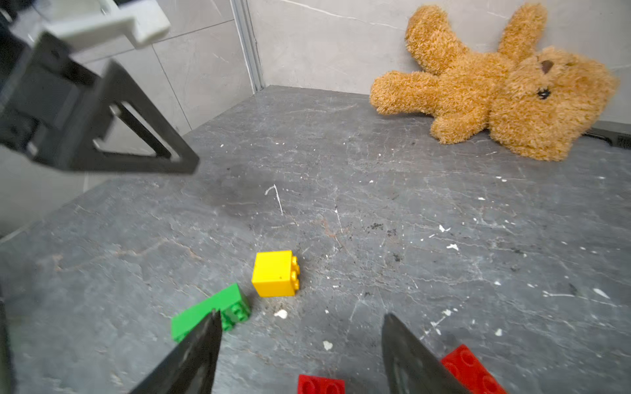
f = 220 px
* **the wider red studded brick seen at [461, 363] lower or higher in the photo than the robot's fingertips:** Lower.
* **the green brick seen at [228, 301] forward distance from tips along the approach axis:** 75 mm.
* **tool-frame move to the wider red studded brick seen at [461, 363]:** Right 109 mm, down 77 mm, forward 28 mm.
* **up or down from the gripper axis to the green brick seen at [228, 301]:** Down.
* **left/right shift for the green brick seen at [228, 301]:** Left 68 mm.
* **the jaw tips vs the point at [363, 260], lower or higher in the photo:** Lower.
